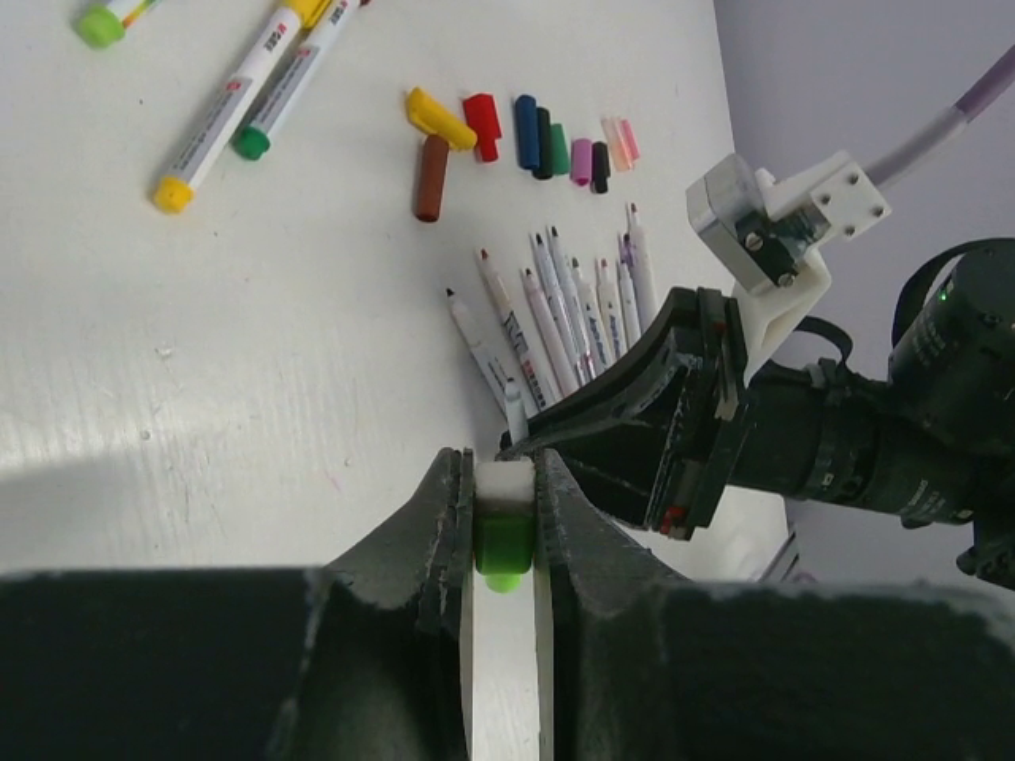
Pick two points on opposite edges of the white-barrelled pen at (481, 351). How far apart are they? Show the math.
True size ≈ 5.9 cm
Edges: (447, 289), (503, 389)
Size in the image = √((503 − 447)² + (389 − 289)²) = 115 px
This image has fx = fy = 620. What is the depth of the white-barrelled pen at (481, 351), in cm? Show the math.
Distance from the camera = focal length × true size / size in the image = 620 × 5.9 / 115 = 31.8 cm
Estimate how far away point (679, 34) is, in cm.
60.8
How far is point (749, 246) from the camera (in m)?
0.212
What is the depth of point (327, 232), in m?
0.255
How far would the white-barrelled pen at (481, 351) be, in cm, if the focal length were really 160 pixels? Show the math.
Distance from the camera = focal length × true size / size in the image = 160 × 5.9 / 115 = 8.2 cm
